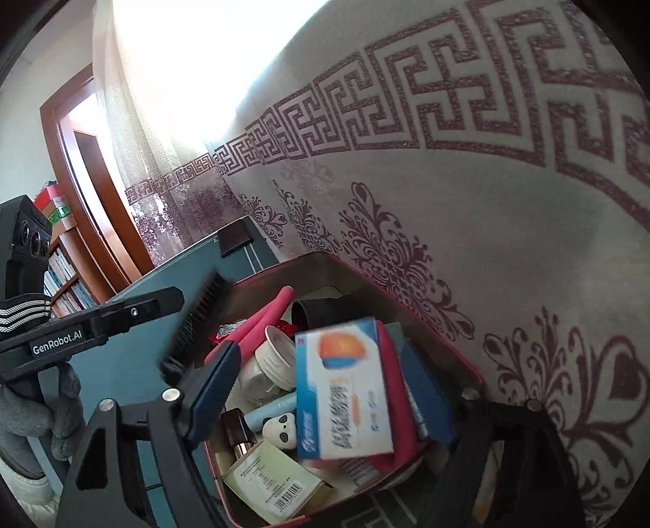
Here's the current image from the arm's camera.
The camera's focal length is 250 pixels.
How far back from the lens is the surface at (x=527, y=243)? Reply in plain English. Approximately 6.1 cm.
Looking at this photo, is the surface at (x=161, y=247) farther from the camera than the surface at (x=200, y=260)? yes
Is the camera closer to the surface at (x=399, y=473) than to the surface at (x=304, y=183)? yes
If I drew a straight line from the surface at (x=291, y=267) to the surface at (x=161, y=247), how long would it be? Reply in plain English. They're about 56.3 cm apart.
